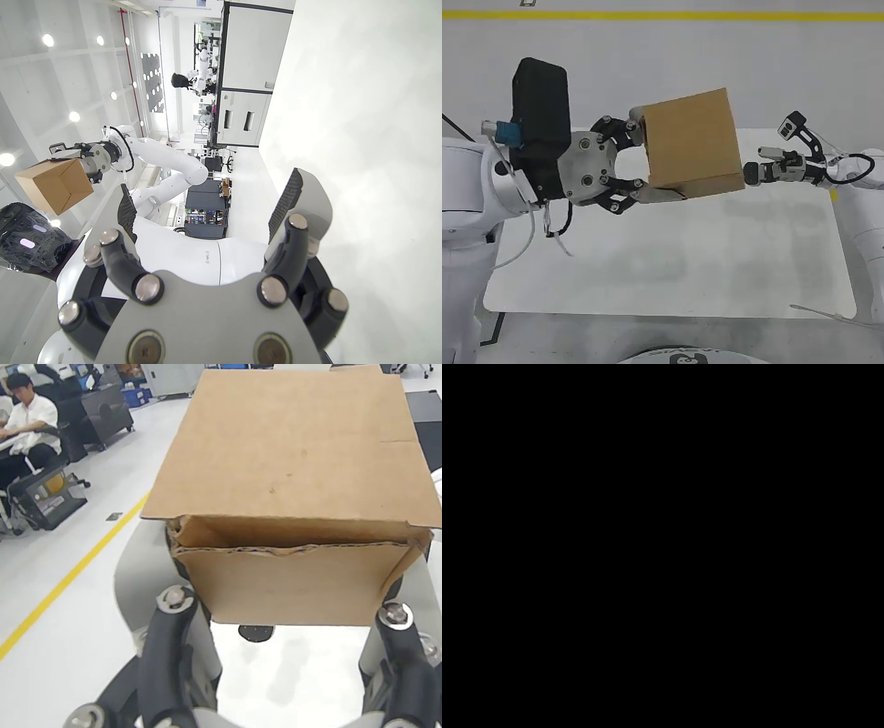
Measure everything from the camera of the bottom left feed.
The range from the camera to the brown carton at 291,451 is 0.09 m.
The point at 130,365 has a depth from the camera of 7.14 m.
The point at 344,500 has a depth from the camera of 0.08 m.
The camera depth at the point at 118,530 is 2.72 m.
